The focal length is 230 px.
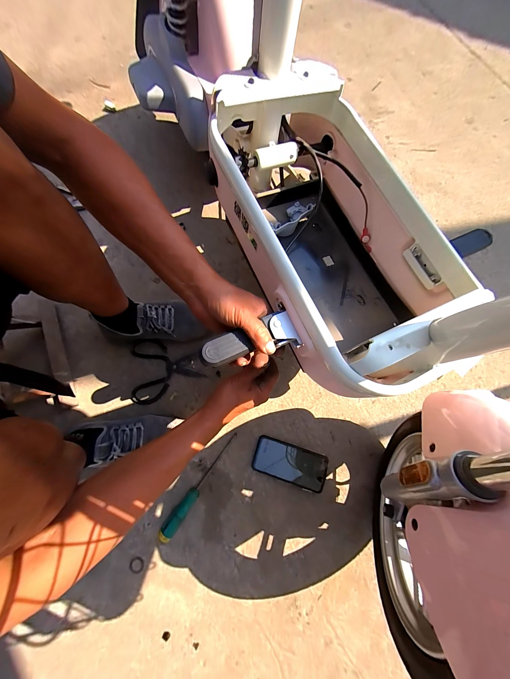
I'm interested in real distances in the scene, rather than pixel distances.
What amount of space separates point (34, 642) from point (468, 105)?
1.847m

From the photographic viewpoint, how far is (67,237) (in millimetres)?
264

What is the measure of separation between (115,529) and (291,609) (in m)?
0.470

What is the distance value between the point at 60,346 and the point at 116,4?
4.111 ft

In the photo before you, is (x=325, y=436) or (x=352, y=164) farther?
(x=325, y=436)

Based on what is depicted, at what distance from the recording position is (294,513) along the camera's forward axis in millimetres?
528

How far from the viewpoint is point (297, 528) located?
0.521 m

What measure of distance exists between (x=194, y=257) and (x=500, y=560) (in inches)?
20.18

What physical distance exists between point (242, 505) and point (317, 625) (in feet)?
0.879

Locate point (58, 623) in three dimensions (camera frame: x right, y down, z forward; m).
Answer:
(-0.400, 0.581, 0.475)

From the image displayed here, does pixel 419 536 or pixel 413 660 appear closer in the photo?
pixel 413 660

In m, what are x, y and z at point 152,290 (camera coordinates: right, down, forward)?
(-0.275, -0.133, 0.626)

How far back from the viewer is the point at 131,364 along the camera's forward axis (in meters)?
0.583

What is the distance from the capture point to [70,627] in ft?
1.562

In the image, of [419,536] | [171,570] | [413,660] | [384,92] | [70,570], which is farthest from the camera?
[384,92]

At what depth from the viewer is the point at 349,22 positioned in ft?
3.664

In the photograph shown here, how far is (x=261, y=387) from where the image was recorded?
1.264ft

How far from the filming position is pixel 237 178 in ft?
1.088

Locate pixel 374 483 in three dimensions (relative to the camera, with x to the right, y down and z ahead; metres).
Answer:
(0.271, 0.328, 0.529)

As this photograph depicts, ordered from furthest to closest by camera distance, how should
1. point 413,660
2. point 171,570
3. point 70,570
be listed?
point 171,570
point 413,660
point 70,570

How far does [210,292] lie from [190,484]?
0.471 metres

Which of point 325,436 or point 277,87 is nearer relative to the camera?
point 277,87

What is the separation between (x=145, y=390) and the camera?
0.568 meters
